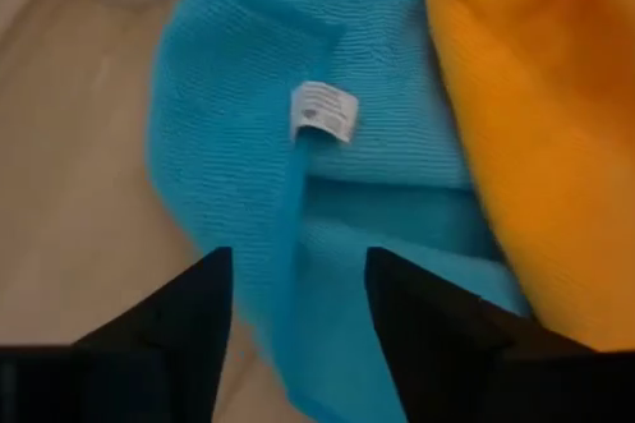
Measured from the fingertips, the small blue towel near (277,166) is 3.9 cm away.
